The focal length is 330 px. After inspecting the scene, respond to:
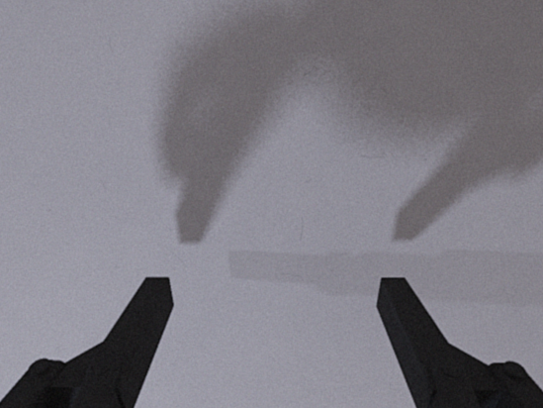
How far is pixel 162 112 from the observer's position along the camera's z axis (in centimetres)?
11.0

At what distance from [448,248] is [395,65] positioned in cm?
7.6

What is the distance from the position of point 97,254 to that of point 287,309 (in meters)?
0.084

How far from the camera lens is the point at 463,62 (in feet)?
0.341

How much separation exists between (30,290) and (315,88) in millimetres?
146

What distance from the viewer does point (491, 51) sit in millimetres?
103

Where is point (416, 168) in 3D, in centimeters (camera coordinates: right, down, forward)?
(5.2, -1.3, 12.0)

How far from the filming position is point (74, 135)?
0.373 ft

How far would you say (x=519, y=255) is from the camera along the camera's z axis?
0.451 feet

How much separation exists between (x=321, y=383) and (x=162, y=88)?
6.29 inches

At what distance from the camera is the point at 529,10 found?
98 mm

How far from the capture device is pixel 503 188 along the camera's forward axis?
4.86 inches

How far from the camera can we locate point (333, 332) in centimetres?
15.7

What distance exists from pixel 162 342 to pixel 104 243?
0.193 ft

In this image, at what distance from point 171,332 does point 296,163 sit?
0.101 metres

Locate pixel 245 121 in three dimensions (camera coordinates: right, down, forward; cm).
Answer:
(-0.9, -2.8, 11.2)

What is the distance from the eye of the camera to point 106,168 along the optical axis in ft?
0.391

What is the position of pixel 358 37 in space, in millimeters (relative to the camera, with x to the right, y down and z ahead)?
(26, -50, 101)
